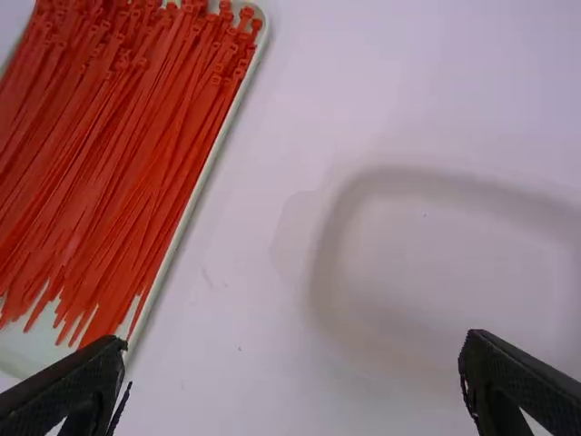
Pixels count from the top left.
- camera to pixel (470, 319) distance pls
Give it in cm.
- The camera is 24.0cm from pixel (470, 319).
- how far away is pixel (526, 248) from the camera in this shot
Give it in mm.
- That's 243mm.
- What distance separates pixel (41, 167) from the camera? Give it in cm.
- Looks like 32.4cm.
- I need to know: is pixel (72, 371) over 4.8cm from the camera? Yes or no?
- Yes.
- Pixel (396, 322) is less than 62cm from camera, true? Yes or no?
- Yes.
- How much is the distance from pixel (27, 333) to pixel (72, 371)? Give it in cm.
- Roughly 28.8cm in a straight line.
